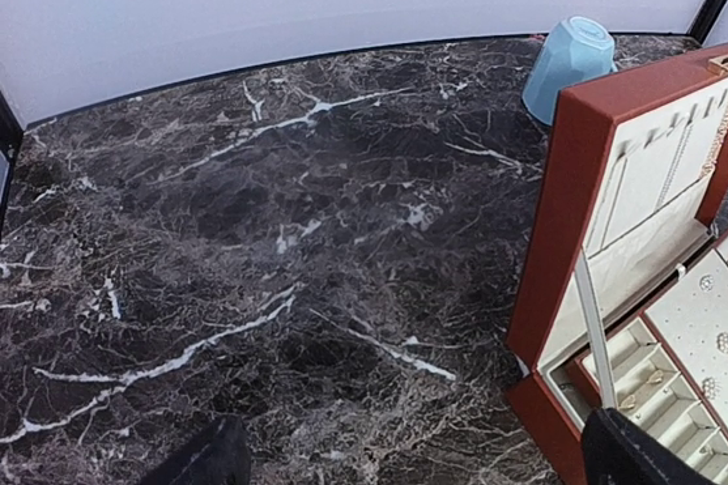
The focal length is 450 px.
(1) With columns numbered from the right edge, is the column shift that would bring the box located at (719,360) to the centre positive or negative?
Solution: Positive.
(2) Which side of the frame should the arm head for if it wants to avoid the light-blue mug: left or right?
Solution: Left.
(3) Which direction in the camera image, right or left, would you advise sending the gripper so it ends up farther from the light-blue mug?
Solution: Left.
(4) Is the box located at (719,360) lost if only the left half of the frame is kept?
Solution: Yes.
